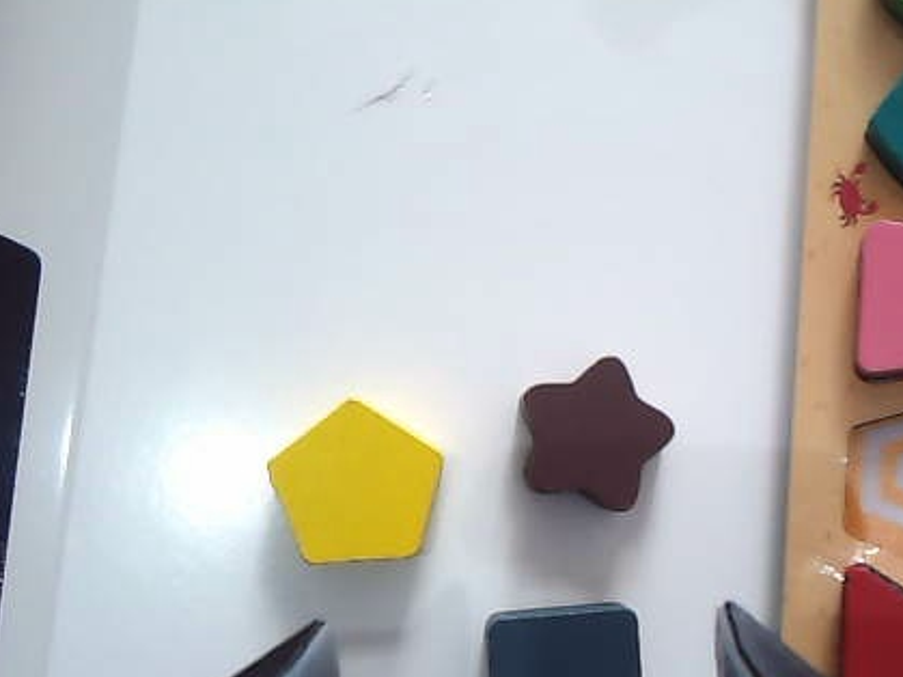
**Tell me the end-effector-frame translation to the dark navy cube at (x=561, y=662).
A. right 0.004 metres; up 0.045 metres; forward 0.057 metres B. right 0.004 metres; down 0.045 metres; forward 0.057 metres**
B. right 0.004 metres; down 0.045 metres; forward 0.057 metres

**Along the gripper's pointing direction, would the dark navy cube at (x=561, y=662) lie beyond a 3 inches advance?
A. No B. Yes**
A. No

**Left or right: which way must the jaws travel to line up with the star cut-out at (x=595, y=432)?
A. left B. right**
B. right

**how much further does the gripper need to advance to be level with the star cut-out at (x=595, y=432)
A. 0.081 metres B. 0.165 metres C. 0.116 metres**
A. 0.081 metres

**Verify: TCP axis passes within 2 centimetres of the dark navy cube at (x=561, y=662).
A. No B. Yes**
A. No

